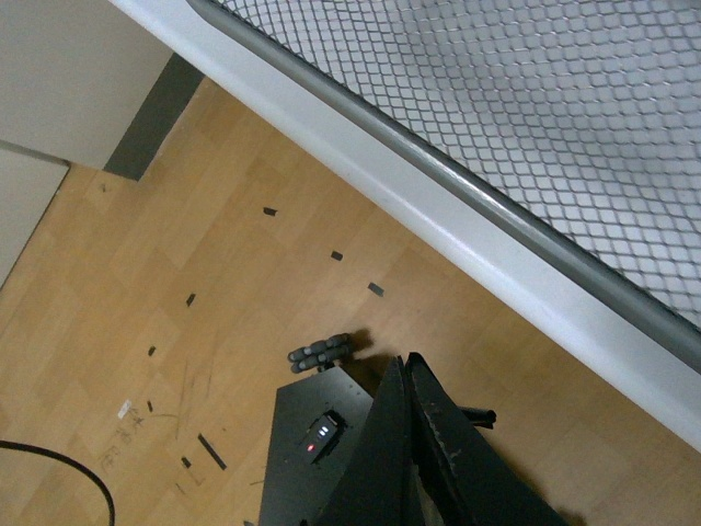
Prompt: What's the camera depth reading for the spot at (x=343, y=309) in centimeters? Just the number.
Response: 103.0

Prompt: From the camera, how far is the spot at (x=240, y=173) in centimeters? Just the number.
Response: 119.2

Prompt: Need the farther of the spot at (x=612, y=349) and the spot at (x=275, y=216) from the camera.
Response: spot at (x=275, y=216)

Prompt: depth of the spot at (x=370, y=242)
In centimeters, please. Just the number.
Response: 101.3

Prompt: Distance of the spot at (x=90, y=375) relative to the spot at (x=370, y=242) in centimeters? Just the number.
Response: 105.1

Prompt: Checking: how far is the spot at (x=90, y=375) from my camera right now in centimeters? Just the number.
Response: 140.0

